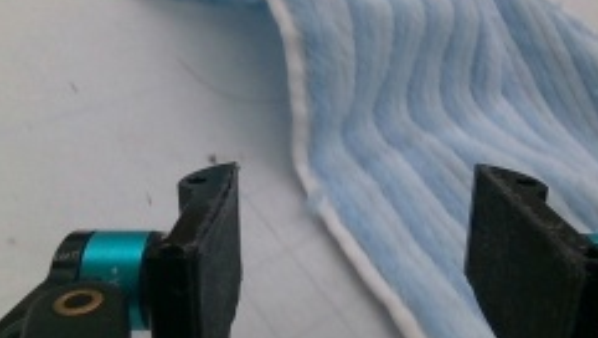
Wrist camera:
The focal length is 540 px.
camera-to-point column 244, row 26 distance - 24.3 cm
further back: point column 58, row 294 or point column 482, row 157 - Point column 482, row 157
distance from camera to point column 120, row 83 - 19.9 cm
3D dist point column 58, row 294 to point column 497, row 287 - 6.9 cm
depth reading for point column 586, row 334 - 7.1 cm
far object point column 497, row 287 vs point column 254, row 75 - Point column 254, row 75
